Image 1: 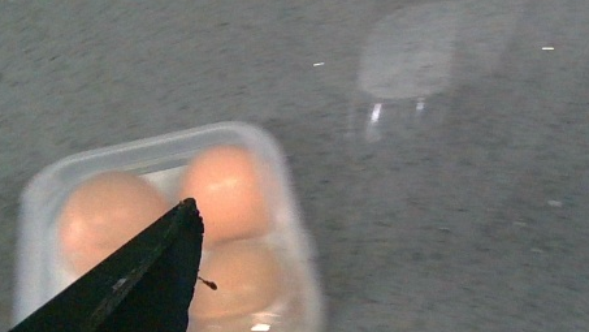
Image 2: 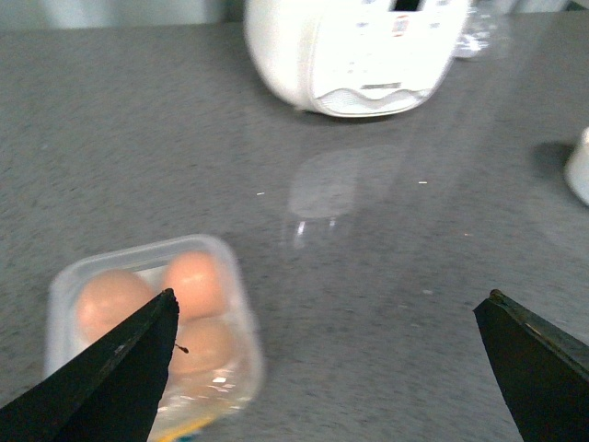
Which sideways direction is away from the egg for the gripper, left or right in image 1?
right
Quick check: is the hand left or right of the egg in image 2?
right
